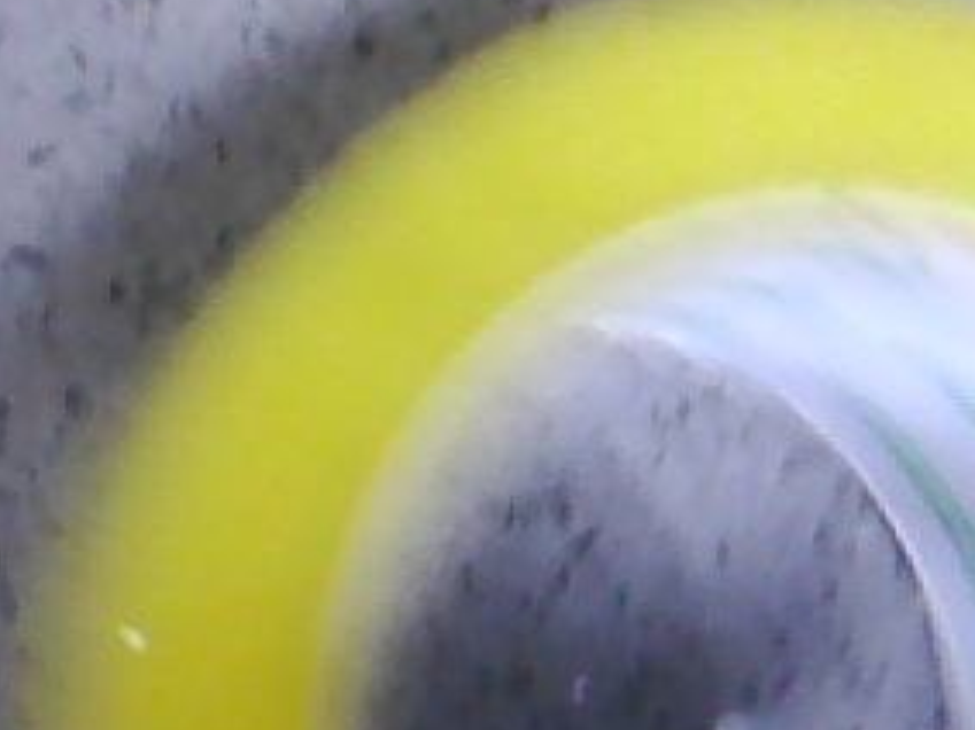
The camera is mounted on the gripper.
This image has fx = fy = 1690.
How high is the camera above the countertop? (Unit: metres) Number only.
0.146
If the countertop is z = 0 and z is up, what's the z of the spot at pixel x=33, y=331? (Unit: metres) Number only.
0.000
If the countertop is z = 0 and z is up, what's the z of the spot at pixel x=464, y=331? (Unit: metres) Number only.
0.042
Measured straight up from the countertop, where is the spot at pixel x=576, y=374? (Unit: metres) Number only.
0.000
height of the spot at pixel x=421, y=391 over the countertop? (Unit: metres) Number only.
0.043
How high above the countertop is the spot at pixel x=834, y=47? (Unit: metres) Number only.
0.042
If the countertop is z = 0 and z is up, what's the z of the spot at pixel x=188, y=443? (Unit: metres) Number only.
0.040
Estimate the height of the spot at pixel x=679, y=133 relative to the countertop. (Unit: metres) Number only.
0.041
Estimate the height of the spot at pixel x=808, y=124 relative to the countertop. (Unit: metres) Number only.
0.042
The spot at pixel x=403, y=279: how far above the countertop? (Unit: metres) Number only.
0.041
